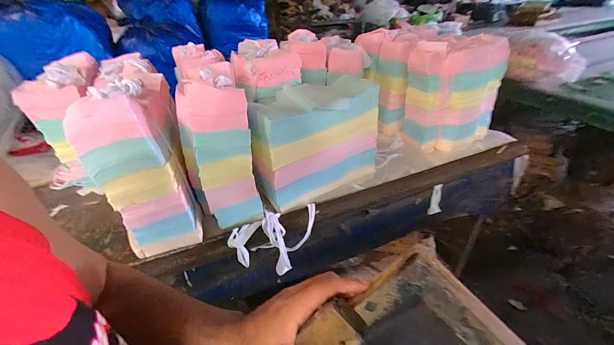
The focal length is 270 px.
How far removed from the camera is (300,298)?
28.0 centimetres

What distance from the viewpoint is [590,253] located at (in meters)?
1.867

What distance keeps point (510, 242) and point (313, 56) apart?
208.3 centimetres

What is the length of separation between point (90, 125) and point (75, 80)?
40.8 centimetres

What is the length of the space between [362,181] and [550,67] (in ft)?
5.980

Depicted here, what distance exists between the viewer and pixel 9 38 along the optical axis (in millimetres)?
1081

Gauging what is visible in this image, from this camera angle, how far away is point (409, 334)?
0.964 ft

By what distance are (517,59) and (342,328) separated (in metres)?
2.175

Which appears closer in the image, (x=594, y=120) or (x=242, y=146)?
(x=242, y=146)

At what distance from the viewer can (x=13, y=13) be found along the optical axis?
1.107 m

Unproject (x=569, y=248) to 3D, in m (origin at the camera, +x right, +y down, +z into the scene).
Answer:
(1.866, 0.544, 1.920)

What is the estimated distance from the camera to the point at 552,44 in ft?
5.590

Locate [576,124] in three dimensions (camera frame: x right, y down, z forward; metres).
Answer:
(1.791, -0.319, 1.798)

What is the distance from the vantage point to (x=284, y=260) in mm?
686

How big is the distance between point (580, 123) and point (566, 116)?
0.145 m

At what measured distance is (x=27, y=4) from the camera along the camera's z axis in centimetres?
114.8

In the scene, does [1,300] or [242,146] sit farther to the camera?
[242,146]

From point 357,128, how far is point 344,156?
0.262ft

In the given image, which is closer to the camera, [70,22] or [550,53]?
[70,22]

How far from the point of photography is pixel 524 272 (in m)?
1.896

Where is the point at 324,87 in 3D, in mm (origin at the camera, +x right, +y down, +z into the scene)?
(47, -229, 730)

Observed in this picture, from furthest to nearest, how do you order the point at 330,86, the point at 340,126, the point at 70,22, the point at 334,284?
1. the point at 70,22
2. the point at 330,86
3. the point at 340,126
4. the point at 334,284

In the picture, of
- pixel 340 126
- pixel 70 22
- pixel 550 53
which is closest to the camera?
pixel 340 126
